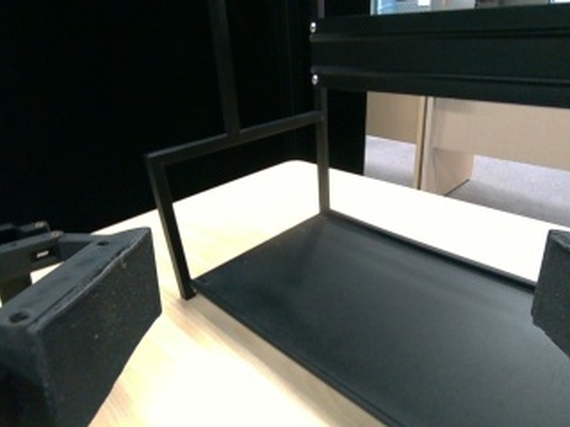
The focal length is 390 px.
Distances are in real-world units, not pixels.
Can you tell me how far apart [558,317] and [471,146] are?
6.040 ft

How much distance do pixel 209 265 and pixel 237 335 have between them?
0.403 ft

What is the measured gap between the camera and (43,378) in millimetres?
59

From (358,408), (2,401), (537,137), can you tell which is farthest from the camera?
(537,137)

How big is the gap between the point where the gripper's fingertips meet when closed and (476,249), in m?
0.40

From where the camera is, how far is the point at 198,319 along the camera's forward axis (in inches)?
14.96

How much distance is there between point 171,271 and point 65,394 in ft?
1.33

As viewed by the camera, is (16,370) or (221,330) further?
(221,330)

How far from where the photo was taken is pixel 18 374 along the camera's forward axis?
2.32 inches

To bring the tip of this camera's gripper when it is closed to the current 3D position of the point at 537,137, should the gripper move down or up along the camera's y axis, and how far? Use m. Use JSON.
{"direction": "up", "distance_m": 0.314}

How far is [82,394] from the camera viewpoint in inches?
2.67

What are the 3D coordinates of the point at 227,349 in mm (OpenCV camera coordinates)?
(-50, 120, 343)

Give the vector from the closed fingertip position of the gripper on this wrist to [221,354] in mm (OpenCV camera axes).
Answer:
(-70, 116, 226)

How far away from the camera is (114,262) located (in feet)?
0.26

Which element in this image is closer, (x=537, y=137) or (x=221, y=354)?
(x=221, y=354)

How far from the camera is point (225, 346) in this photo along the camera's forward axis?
0.35 meters

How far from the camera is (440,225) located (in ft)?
1.66

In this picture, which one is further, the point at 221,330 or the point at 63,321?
the point at 221,330

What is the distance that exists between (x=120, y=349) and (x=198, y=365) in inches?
10.67

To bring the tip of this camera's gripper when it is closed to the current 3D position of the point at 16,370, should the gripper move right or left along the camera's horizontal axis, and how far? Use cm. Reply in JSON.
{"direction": "left", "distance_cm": 5.5}

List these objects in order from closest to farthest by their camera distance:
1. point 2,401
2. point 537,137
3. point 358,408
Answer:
point 2,401, point 358,408, point 537,137

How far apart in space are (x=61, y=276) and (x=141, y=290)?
1.9 cm

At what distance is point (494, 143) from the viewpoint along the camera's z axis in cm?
163.3

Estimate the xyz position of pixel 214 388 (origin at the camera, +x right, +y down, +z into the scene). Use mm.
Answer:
(-55, 138, 307)

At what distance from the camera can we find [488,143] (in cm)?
164.9

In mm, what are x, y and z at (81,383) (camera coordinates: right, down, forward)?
(-34, 29, 67)
